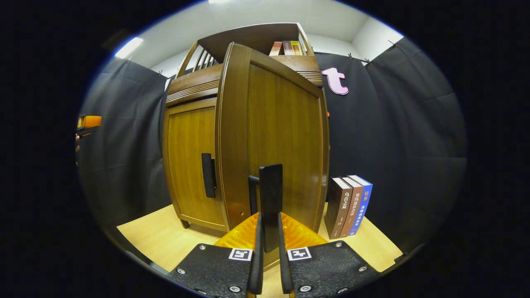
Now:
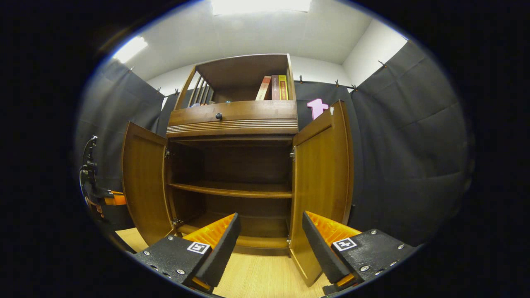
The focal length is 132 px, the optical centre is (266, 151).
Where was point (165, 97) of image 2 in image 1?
[167, 78]
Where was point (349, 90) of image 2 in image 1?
[363, 63]
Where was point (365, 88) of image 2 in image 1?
[379, 62]
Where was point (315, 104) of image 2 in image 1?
[330, 72]
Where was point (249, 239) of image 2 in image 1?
hidden
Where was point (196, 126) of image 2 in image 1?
[199, 87]
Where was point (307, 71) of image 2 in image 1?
[317, 45]
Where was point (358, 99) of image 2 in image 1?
[374, 73]
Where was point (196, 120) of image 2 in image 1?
[199, 82]
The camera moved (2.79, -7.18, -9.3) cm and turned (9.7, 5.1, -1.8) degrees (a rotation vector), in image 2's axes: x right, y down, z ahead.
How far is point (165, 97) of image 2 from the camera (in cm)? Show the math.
In image 1: (167, 78)
Lens distortion: too large to triangulate
Depth by eye ≈ 97.7 cm
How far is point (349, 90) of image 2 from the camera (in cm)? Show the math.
In image 1: (363, 63)
Lens distortion: too large to triangulate
Depth by eye ≈ 105.2 cm
